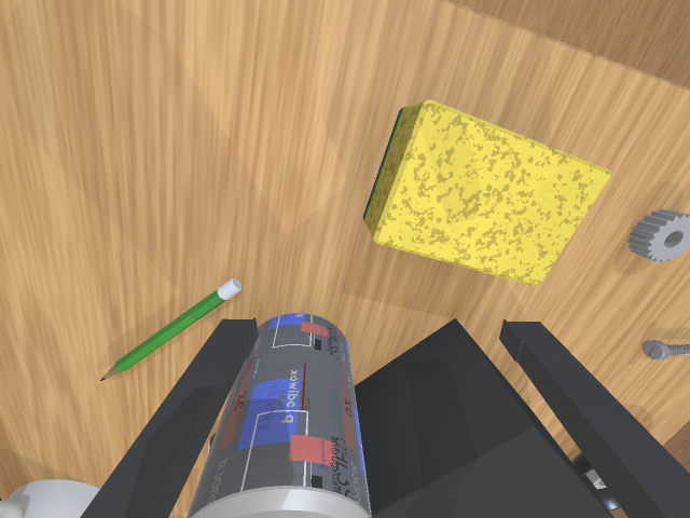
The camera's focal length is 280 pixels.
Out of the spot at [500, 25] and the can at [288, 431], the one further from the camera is the spot at [500, 25].
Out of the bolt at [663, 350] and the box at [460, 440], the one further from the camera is the bolt.
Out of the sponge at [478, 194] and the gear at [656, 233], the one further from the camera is the gear.
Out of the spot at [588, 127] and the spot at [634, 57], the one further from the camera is the spot at [634, 57].
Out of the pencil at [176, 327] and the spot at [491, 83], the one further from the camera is the pencil at [176, 327].
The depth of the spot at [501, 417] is 14 centimetres.
